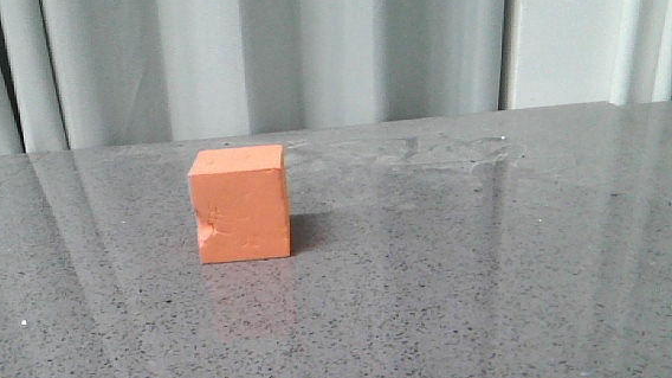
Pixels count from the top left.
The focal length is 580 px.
the orange cube at (x=239, y=193) width (real) (centimetres) = 6.0
camera depth of the orange cube at (x=239, y=193) (centimetres) = 36.7
